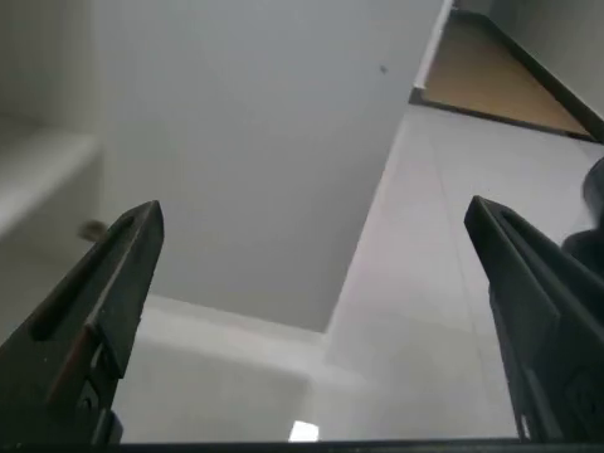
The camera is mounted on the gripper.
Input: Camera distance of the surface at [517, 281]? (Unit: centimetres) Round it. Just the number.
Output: 10
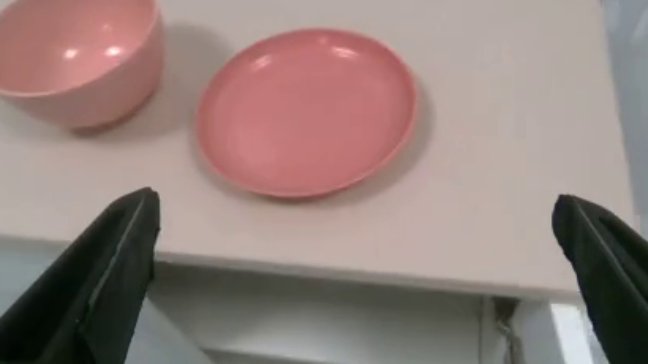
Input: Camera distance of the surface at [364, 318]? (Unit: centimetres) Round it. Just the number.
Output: 69
